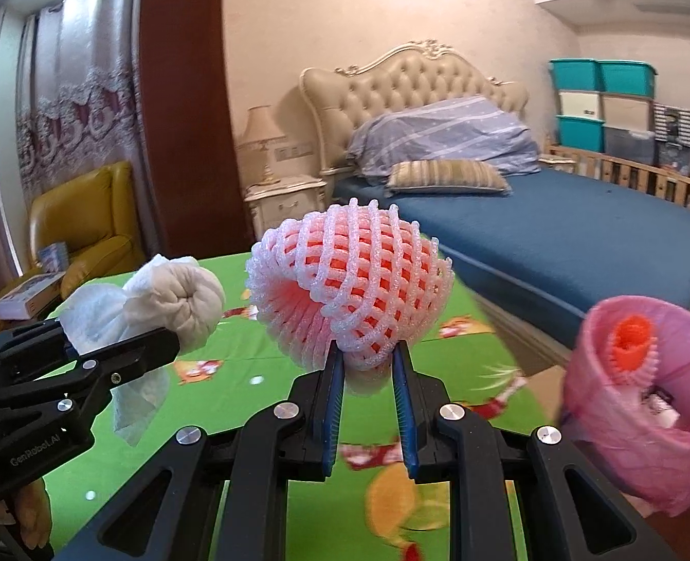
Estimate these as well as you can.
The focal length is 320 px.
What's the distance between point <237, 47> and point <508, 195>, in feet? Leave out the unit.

6.2

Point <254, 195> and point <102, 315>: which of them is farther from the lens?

point <254, 195>

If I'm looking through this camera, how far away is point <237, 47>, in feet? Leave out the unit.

5.2

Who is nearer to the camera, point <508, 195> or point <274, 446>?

point <274, 446>

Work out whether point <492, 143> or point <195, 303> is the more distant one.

point <492, 143>

